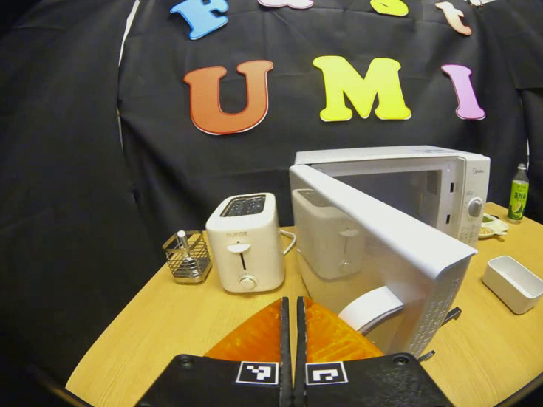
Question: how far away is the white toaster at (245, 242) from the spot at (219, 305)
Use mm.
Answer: 148 mm

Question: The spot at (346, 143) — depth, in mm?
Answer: 755 mm

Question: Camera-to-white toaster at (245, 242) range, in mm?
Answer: 377 mm

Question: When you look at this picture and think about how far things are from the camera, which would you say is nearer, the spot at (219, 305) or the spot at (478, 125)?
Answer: the spot at (219, 305)

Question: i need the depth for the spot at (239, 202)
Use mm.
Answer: 501 mm

